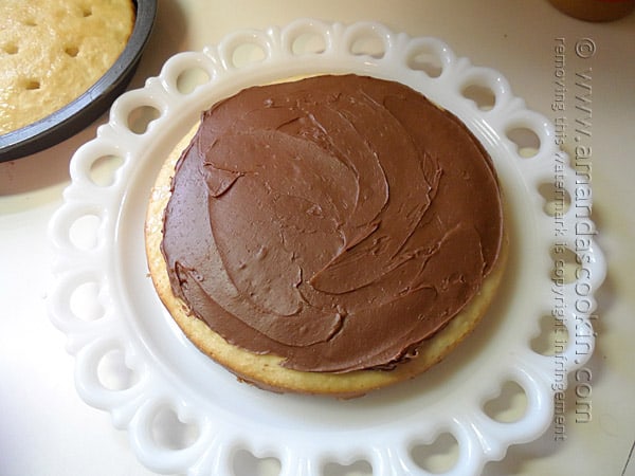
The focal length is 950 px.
Q: I'm about to grab the chocolate frosting swirl. How wide is it? In centimetres, please. Roughly is fine.
A: 21 centimetres
Q: The chocolate frosting swirl — depth? In centimetres, please. Roughly is fine.
A: 59 centimetres
